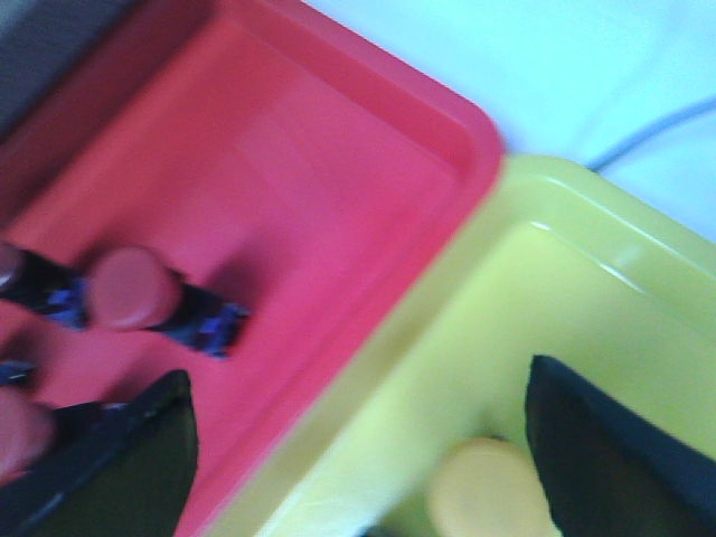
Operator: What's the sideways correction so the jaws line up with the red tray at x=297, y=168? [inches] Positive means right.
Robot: -1.5
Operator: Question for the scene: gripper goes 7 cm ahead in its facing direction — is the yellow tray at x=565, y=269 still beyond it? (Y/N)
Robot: Y
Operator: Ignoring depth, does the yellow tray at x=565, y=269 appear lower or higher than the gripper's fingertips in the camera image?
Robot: higher
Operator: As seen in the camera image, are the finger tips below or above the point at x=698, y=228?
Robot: below
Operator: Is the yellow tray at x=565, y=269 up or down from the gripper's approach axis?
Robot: down
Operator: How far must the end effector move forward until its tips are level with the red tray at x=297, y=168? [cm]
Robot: 22.0
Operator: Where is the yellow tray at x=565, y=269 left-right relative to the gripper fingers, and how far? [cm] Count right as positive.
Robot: 9.8
